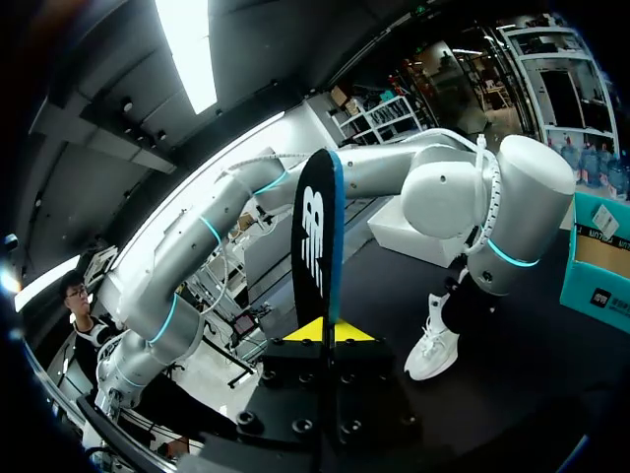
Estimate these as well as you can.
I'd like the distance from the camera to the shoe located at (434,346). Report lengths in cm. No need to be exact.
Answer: Looks like 35 centimeters.
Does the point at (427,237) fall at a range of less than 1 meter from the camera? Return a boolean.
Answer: True
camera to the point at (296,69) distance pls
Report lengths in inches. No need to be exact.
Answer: About 143 inches from the camera.
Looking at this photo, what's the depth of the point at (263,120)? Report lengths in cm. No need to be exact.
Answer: It's about 408 centimeters away.
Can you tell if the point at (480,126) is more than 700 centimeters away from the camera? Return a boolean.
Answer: False
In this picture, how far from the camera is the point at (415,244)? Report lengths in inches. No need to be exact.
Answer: 27 inches.
